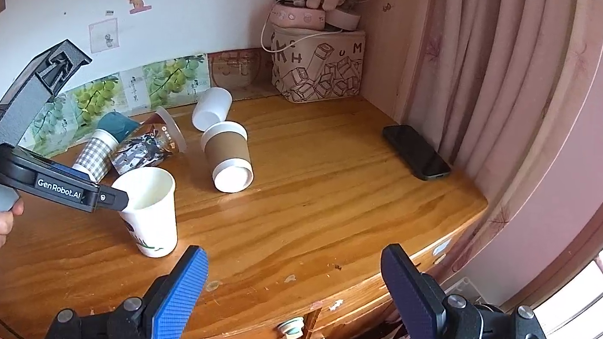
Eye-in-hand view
<question>The brown-sleeved cup seen at (225, 140) is fixed. To meet it, should the white plastic cup seen at (149, 217) go farther from the camera or closer to the camera? Reply with one of those two words.</question>
<answer>Farther.</answer>
<question>Is the width of the brown-sleeved cup seen at (225, 140) under 3 centimeters? (Y/N)</question>
<answer>N.</answer>
<question>Which horizontal direction should the white plastic cup seen at (149, 217) be moved so that it is in the centre of the image, not off to one side?</question>
<answer>Right.</answer>
<question>Image-space vertical direction needed to move the white plastic cup seen at (149, 217) onto the brown-sleeved cup seen at (225, 140): up or down?</question>
<answer>Up.</answer>
